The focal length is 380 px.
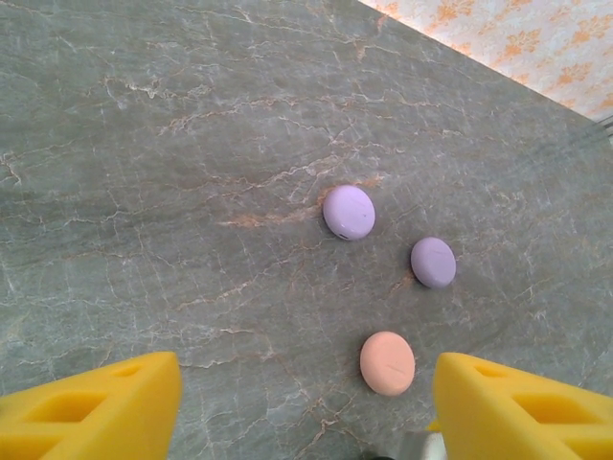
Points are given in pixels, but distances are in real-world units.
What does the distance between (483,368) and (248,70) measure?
32.9 cm

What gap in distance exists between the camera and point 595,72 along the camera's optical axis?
624 millimetres

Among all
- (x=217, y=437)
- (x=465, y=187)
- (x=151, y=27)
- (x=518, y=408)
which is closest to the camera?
(x=518, y=408)

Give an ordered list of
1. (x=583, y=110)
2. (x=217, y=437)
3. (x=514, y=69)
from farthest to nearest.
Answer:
1. (x=583, y=110)
2. (x=514, y=69)
3. (x=217, y=437)

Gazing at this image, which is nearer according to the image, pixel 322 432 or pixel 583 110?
pixel 322 432

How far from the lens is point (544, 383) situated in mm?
72

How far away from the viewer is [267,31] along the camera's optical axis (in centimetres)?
37.0

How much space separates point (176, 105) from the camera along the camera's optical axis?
11.71 inches

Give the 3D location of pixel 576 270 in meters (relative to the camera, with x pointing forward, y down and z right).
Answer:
(0.512, 0.055, 0.377)

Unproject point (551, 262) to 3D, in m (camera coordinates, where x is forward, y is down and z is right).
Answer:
(0.488, 0.041, 0.326)

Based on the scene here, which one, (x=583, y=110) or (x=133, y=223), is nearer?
(x=133, y=223)

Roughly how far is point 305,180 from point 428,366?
20.2 cm

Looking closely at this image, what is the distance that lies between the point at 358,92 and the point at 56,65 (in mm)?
277

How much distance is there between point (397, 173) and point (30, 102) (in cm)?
32.0

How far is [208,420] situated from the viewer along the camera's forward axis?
24.1 cm

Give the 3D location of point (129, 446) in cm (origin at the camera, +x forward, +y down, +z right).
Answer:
(6.8, 3.9, -3.1)

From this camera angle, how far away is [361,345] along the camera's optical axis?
12.31 inches

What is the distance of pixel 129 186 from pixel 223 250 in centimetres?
7.9

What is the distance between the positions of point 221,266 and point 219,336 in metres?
0.050

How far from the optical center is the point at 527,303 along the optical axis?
1.434ft

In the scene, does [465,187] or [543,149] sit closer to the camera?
[465,187]

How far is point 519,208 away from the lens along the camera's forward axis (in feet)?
1.609

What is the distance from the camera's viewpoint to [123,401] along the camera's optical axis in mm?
66
